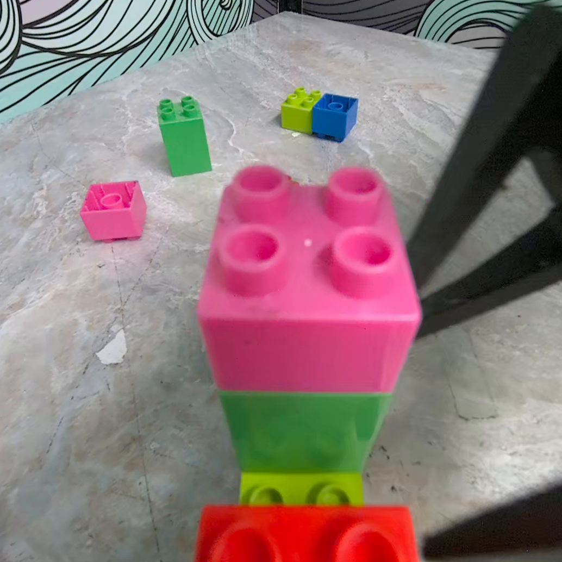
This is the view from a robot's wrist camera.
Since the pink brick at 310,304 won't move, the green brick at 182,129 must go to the right in the image to meet it.
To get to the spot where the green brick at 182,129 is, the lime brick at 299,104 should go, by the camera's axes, 3 in to the left, 2 in down and 2 in back.
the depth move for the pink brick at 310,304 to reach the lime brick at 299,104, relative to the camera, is farther
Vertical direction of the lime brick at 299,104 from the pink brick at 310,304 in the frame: up
